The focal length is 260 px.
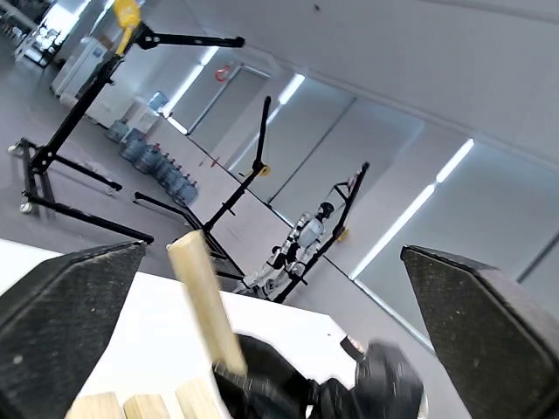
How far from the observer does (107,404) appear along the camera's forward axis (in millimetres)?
254

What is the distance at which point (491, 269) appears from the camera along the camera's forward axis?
0.07 metres

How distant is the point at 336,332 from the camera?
119.5 cm

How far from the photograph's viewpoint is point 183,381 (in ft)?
1.25

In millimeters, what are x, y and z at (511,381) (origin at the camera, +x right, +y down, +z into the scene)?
(50, 33, 56)

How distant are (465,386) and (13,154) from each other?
9.129ft

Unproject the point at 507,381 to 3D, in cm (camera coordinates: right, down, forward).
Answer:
(4.9, 3.3, 5.7)

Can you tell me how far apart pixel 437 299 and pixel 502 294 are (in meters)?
0.02

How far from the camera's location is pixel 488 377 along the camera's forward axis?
2.38 inches

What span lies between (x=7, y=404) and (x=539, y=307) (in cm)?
11.0

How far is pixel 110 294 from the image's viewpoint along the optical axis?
0.266 ft

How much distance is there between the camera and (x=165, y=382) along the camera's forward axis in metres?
0.36

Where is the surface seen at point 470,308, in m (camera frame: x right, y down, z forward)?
(0.047, 0.019, 0.065)

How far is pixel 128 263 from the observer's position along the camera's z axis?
9.7 centimetres

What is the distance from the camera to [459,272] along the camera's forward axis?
0.07 m
